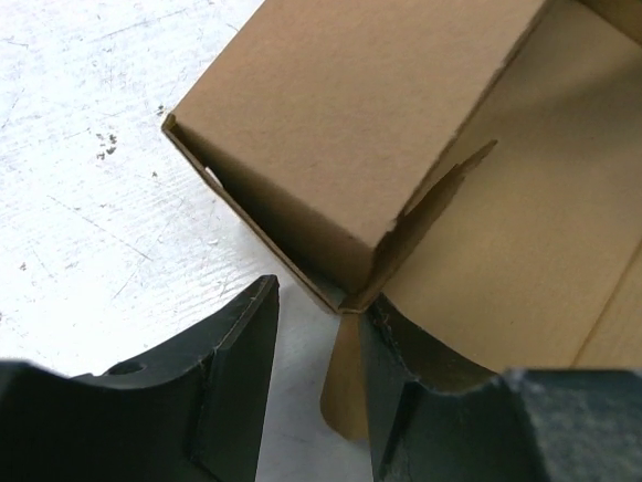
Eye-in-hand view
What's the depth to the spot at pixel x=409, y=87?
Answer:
8.6 centimeters
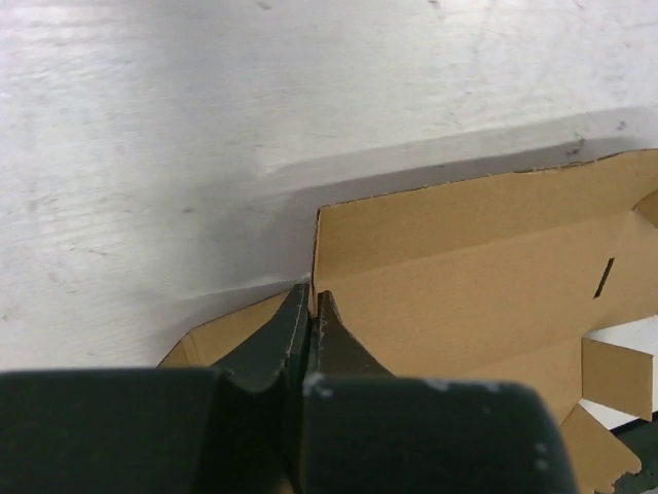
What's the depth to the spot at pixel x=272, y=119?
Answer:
14.0 centimeters
